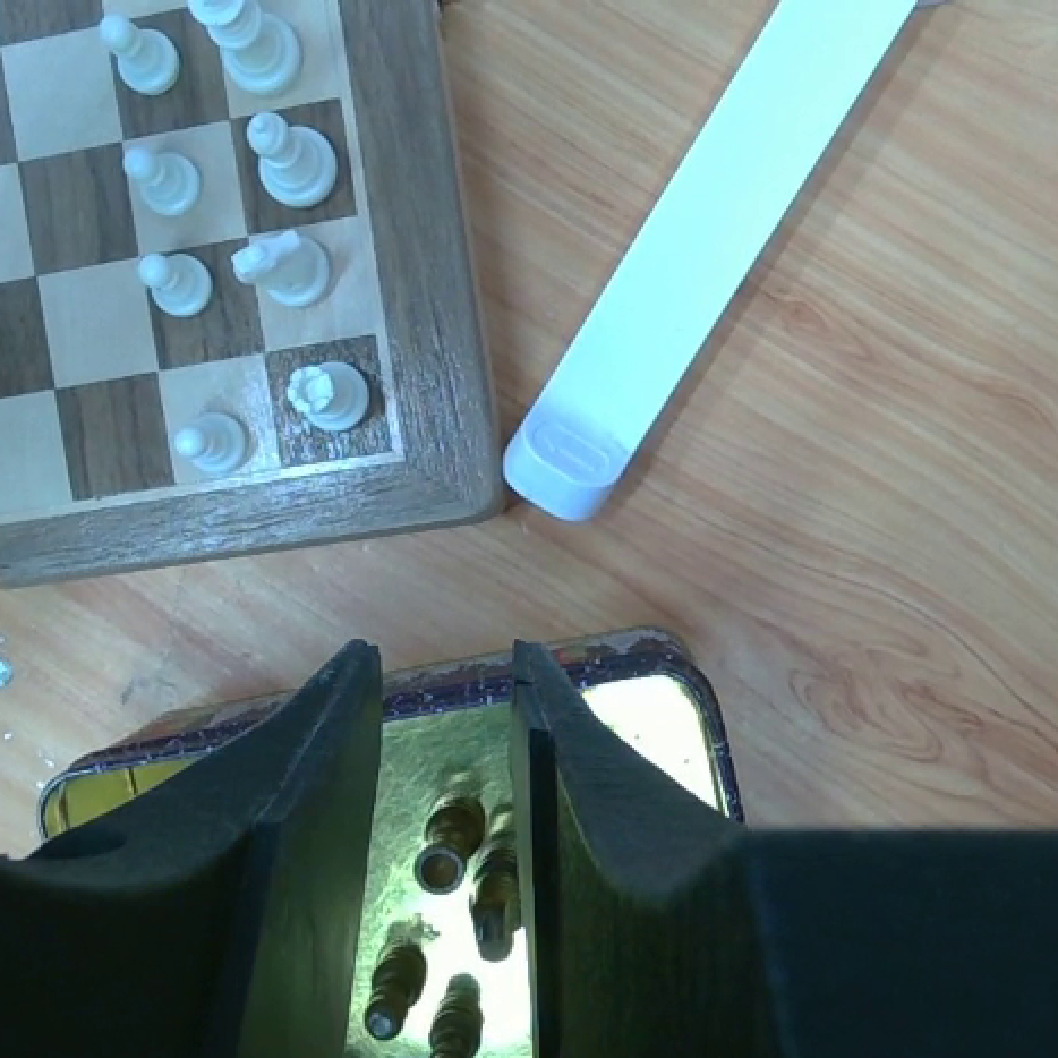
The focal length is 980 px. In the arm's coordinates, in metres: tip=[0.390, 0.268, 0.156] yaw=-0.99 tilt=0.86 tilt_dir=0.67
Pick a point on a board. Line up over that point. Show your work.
Board: at (87, 372)
Going straight down, the gripper lands at: (512, 600)
Offset right in the image ≈ -0.112 m
Offset up in the image ≈ 0.062 m
Image right, in the arm's axes = (cos(yaw), sin(yaw)) = (cos(-0.99), sin(-0.99)) = (0.549, -0.836)
Image up, in the arm's axes = (-sin(yaw), cos(yaw)) = (0.836, 0.549)
Move = offset right × image right + offset up × image up = -0.112 × (0.549, -0.836) + 0.062 × (0.836, 0.549) = (-0.010, 0.128) m
Target = tip + move = (0.390, 0.268) + (-0.010, 0.128) = (0.380, 0.396) m
Distance to move = √((-0.010)² + 0.128²) = 0.128 m
Lined up already (within 0.02 m)? 0.128 ≥ 0.02, so no
